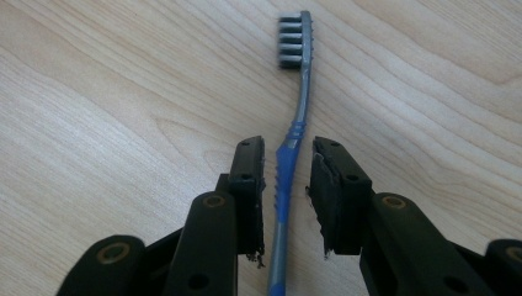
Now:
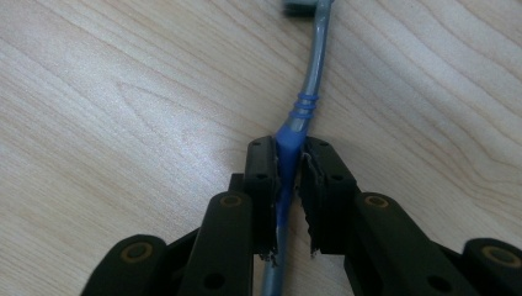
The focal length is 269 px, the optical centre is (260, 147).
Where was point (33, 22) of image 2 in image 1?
[98, 78]
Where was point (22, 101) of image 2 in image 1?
[83, 134]
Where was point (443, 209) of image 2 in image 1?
hidden
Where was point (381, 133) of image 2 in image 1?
[354, 150]
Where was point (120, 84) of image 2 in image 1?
[157, 119]
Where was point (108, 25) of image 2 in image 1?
[151, 78]
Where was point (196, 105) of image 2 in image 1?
[214, 133]
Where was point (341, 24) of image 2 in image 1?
[318, 72]
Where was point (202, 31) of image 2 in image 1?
[219, 80]
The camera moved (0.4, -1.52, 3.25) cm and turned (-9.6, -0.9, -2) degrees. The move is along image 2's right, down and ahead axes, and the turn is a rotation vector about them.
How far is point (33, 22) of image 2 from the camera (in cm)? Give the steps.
In image 1: (98, 78)
Lens distortion: small
Without the rotation = (98, 78) rotated by (9.6, 0.9, 2) degrees = (97, 22)
Shift in x = 97 − 33 = 64 px
Pixels from centre = 97 − 260 = -163 px
Depth = (focal length × move right − pixels from centre × move ahead) / shift = (269 × 0.4 − (-163) × 3.25) / 64 = (107.6 − (-529.75)) / 64 = 637.35 / 64 = 10.0 cm
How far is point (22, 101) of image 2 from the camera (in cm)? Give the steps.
In image 1: (83, 134)
Lens distortion: small
Without the rotation = (83, 134) rotated by (9.6, 0.9, 2) degrees = (86, 82)
Shift in x = 86 − 22 = 64 px
Pixels from centre = 86 − 260 = -174 px
Depth = (focal length × move right − pixels from centre × move ahead) / shift = (269 × 0.4 − (-174) × 3.25) / 64 = (107.6 − (-565.5)) / 64 = 673.1 / 64 = 10.5 cm
